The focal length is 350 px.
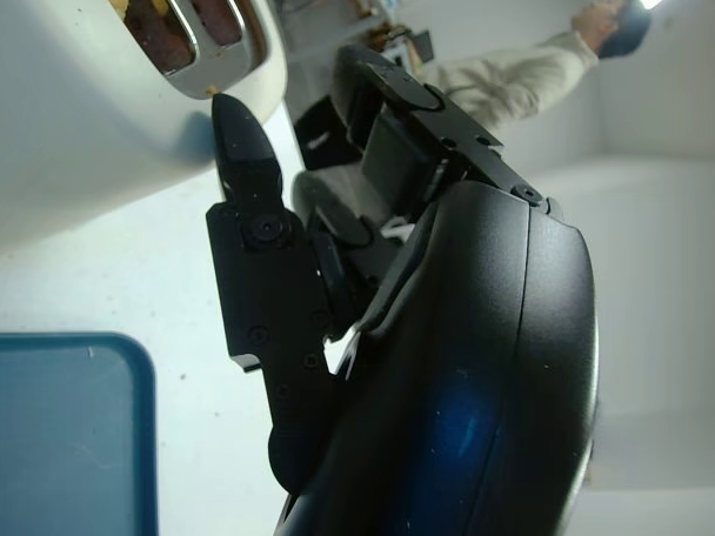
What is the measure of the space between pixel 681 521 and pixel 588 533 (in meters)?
0.75

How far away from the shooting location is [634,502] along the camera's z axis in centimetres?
316.7

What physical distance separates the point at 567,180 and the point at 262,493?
3.83 meters

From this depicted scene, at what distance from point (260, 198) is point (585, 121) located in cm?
434.7

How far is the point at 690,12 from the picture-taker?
2.59m

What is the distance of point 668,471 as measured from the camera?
10.403 feet

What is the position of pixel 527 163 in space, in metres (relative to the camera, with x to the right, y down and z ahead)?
(1.765, -1.083, 3.728)

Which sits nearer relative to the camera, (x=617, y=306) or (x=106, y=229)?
(x=106, y=229)

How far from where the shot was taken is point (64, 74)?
0.238ft

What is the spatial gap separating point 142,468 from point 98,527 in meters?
0.04

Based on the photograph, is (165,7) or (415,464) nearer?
(415,464)

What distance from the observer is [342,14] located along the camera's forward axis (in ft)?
9.09

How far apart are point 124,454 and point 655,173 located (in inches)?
156.31

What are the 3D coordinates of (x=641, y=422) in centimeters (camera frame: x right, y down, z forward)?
(281.9, 153.5, 356.6)

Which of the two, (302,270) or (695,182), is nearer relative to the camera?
(302,270)

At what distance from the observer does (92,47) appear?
7.3cm

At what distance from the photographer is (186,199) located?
12.17 inches

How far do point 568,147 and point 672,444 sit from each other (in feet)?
9.76

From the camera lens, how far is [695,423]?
10.921ft

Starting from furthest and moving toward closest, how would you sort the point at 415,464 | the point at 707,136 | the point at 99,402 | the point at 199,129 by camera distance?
the point at 707,136, the point at 99,402, the point at 199,129, the point at 415,464

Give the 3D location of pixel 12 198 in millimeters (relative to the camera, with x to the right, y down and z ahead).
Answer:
(-105, -21, 102)

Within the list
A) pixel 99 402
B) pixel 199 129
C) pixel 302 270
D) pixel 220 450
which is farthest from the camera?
pixel 220 450

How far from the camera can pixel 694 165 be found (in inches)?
115.85
